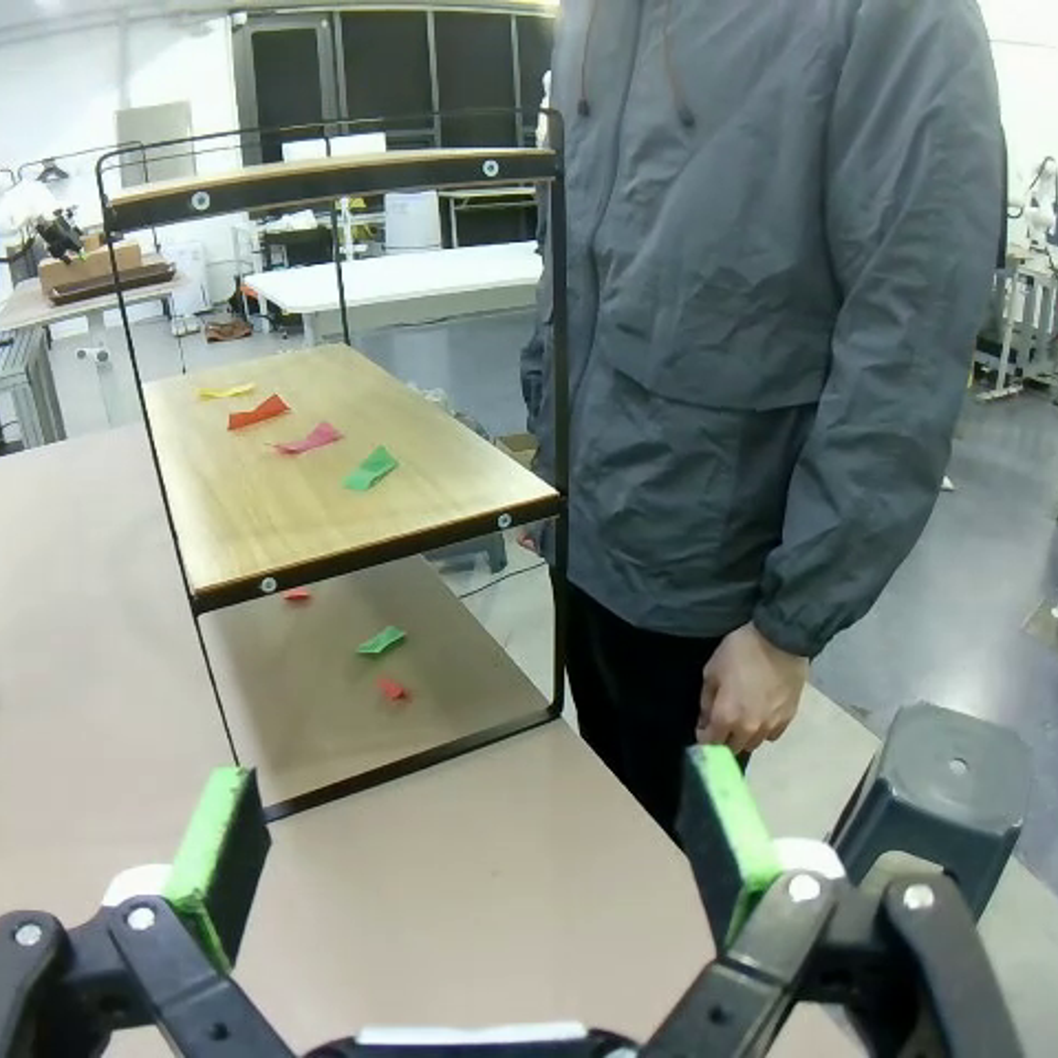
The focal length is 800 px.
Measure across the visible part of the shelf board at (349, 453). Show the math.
Actual span ≈ 20.2 cm
Edges: (166, 500), (463, 425)
Apparent span = sqrt((463 - 166)^2 + (500 - 425)^2) = 306 px
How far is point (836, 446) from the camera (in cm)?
43.8
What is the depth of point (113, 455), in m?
0.976
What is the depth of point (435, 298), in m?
1.857
